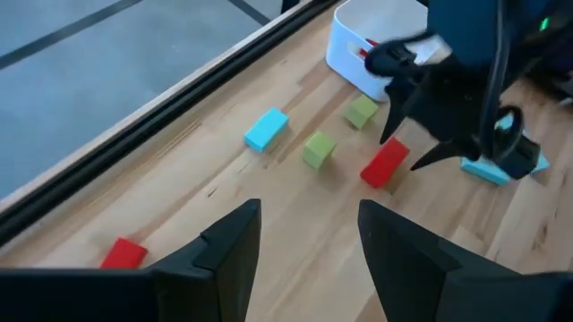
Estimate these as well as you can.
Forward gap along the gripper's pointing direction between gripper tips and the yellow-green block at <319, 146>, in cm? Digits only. 23.8
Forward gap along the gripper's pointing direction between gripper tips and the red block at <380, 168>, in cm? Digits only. 23.3
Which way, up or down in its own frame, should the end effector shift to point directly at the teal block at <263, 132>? down
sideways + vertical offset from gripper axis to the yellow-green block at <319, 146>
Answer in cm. 2.6 to the right; 4.4 down
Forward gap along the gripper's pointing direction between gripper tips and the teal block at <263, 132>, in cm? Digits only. 25.6
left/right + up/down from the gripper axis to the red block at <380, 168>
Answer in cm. 10.1 to the right; 7.0 down
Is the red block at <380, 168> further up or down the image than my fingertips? up
